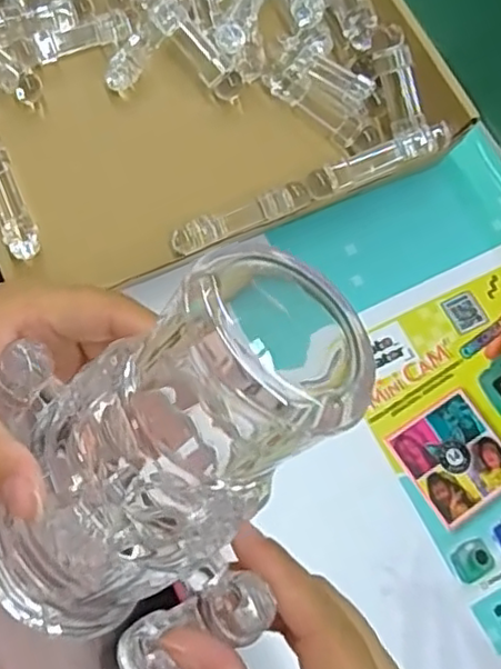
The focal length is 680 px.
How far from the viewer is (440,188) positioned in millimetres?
493

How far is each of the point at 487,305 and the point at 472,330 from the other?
2.0 cm

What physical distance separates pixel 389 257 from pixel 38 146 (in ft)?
0.846

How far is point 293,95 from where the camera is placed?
1.573 feet

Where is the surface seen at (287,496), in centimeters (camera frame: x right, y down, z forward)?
(1.7, 9.0, 41.6)

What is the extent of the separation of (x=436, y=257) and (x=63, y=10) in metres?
0.313

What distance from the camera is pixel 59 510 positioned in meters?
0.214

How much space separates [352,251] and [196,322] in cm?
31.5

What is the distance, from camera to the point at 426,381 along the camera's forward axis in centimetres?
46.0

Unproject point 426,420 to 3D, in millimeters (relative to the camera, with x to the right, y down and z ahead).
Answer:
(104, 49, 454)

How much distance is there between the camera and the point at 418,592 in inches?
16.84

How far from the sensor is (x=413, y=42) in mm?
465

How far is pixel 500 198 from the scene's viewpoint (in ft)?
1.624

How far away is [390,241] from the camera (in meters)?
0.480

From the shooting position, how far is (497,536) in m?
0.447

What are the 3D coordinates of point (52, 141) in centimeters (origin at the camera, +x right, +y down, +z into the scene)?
(-14.3, -14.2, 46.1)
